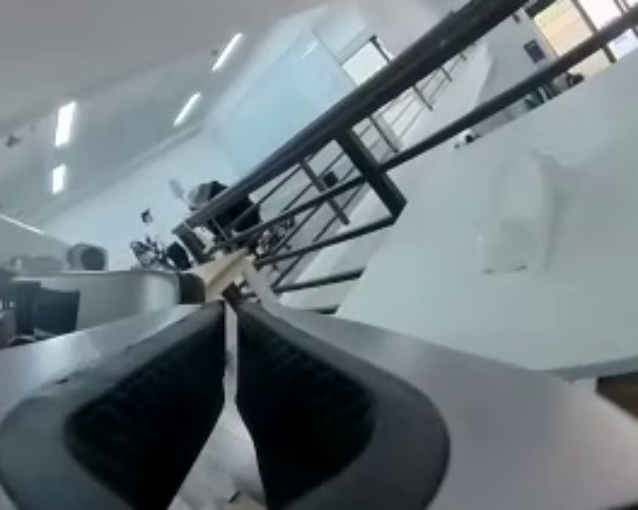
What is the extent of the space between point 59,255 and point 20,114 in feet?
8.919

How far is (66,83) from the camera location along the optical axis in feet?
6.999

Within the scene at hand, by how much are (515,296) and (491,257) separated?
92 millimetres

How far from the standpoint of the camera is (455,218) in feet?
2.203

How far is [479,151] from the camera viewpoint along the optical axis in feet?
2.767

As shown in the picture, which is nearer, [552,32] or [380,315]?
[380,315]

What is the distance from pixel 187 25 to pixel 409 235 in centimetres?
337.6

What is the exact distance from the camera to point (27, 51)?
1.887 m

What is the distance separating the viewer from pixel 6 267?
17.4cm

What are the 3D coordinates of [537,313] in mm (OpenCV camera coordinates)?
(227, 70, 384)

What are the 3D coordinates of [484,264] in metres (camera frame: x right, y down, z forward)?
(0.224, 0.021, 0.510)

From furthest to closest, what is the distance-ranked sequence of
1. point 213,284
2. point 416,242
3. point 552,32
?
point 552,32, point 213,284, point 416,242

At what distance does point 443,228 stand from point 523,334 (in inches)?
12.94

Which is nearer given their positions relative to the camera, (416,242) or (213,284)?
(416,242)

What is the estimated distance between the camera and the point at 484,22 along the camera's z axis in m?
0.768

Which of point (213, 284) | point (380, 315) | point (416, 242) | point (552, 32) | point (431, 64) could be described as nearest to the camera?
point (380, 315)

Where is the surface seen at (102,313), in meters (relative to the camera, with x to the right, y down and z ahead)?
(-0.101, 0.033, 0.162)

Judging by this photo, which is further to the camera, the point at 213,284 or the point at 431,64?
the point at 213,284

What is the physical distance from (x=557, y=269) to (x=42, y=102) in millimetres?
2974

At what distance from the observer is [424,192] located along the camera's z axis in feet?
2.908

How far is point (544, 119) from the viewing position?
695mm

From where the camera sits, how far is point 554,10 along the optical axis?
6252 millimetres

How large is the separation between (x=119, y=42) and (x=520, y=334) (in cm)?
335.2
